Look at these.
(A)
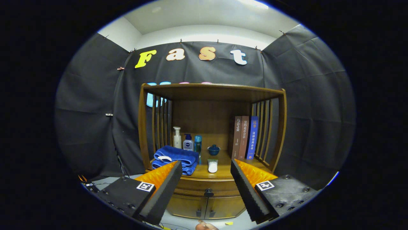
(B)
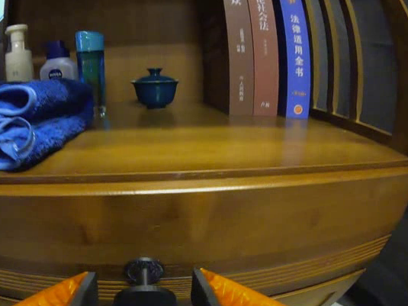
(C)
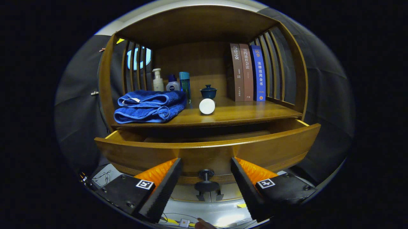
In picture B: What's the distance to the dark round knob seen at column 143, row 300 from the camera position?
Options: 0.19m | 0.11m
0.11m

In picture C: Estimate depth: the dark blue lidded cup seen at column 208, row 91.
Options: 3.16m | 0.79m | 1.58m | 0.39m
0.39m

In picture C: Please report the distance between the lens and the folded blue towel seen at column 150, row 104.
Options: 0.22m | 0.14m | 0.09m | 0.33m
0.22m

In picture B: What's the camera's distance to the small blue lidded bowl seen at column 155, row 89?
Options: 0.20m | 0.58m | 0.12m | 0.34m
0.34m

